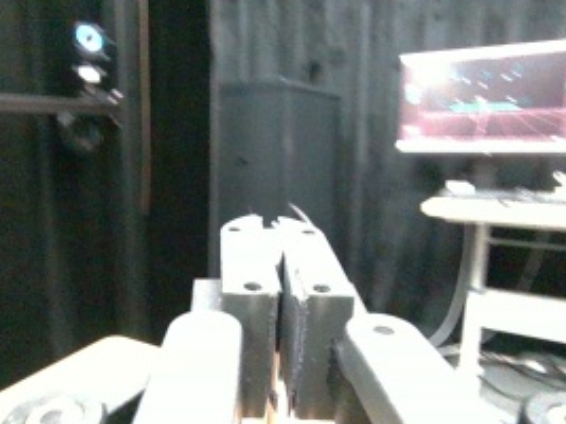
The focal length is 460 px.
Operator: Of the point at (x=558, y=285) and the point at (x=87, y=92), which is a longer way from the camera?
Robot: the point at (x=558, y=285)
Operator: Is the point at (x=15, y=183) in excess of 3 feet from the lens?
Robot: yes
Operator: The point at (x=456, y=355) — depth? Report lengths in feet. Round it.
Robot: 6 feet
